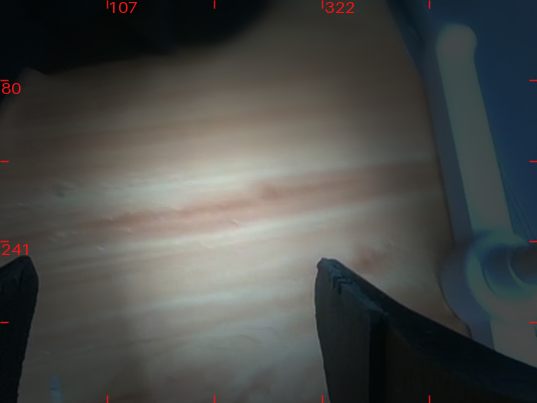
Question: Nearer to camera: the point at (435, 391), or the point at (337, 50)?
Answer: The point at (435, 391)

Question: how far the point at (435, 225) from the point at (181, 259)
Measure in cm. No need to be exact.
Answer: About 17 cm

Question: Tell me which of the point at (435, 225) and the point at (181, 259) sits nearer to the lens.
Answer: The point at (181, 259)

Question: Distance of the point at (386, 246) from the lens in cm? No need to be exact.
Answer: About 37 cm

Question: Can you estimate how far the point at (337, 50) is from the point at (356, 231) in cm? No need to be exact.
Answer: About 14 cm

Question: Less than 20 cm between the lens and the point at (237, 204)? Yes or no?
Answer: No

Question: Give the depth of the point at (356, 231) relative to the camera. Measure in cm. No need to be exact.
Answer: About 37 cm

